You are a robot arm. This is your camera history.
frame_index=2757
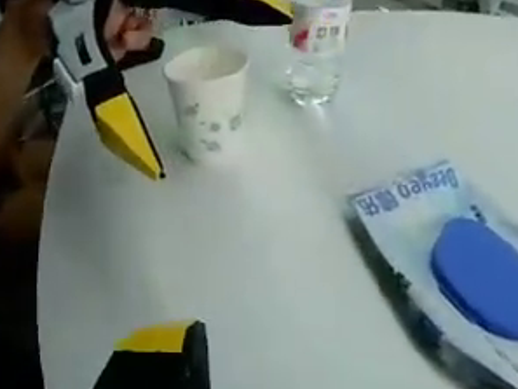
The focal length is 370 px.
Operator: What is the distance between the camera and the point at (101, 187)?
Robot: 31.7 centimeters
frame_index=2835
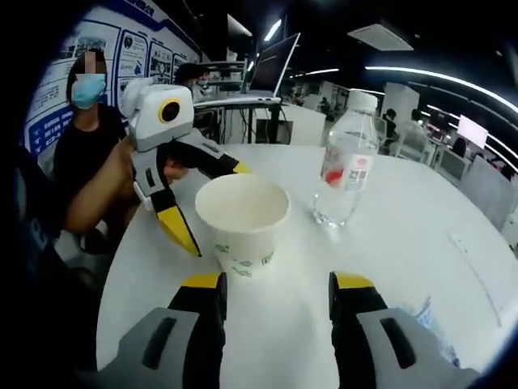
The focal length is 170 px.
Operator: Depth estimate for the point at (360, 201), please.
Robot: 30.0 centimeters
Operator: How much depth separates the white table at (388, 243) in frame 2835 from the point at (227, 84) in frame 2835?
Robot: 353.5 centimeters
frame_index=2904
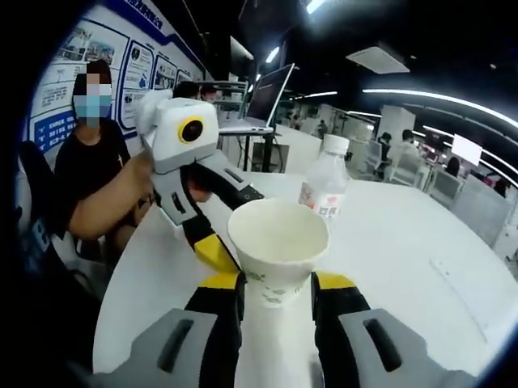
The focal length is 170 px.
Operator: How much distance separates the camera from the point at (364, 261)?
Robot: 25.2 centimeters
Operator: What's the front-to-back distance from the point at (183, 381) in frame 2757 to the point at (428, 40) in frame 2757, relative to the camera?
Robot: 47.7 centimeters
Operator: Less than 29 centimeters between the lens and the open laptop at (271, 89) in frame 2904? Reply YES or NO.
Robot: NO
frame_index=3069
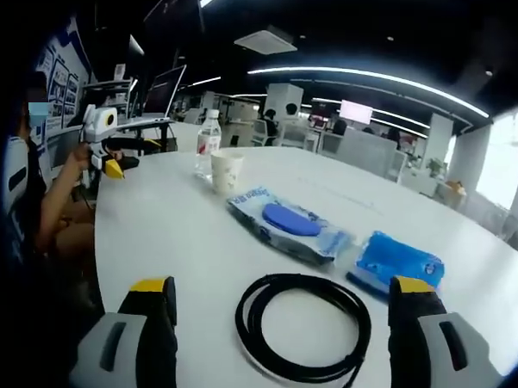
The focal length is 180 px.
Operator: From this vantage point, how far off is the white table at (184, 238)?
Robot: 24.8 centimeters
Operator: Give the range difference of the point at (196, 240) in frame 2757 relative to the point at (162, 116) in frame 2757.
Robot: -12.8 centimeters
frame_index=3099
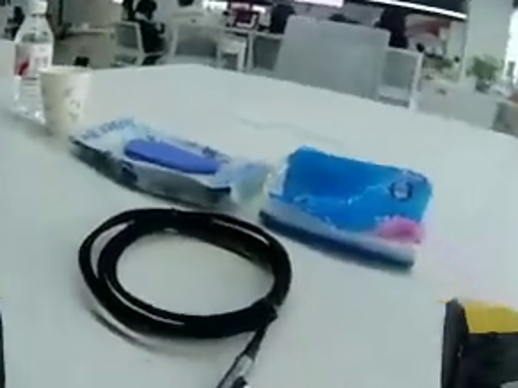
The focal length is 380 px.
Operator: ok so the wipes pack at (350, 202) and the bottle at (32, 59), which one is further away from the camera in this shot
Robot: the bottle
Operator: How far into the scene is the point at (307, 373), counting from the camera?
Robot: 18.1 centimeters
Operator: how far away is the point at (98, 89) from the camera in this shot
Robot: 72.2 centimeters
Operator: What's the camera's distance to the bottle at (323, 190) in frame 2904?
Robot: 20.1 centimeters
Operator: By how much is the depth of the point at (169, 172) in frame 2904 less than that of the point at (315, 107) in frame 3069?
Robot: 340.3 centimeters
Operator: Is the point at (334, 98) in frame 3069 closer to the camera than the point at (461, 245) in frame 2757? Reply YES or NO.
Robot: NO
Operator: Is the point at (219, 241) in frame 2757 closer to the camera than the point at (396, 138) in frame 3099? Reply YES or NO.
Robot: YES
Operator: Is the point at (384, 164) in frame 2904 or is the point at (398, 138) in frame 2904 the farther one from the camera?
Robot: the point at (398, 138) in frame 2904
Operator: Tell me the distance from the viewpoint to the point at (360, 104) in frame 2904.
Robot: 435.1 centimeters
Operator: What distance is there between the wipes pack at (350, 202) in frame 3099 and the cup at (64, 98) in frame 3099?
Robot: 36.5 centimeters
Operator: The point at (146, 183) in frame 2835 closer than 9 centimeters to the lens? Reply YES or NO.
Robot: NO
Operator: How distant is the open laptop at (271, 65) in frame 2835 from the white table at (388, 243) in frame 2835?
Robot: 63.1 centimeters
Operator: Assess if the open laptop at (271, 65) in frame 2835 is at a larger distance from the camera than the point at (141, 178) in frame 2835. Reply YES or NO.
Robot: YES
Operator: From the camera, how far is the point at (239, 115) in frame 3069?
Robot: 522.2 centimeters
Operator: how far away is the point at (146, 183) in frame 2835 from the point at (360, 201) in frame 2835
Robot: 33.3 centimeters
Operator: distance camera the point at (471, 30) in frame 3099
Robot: 456.0 centimeters
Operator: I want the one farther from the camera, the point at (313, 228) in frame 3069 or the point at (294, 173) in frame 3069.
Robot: the point at (294, 173) in frame 3069
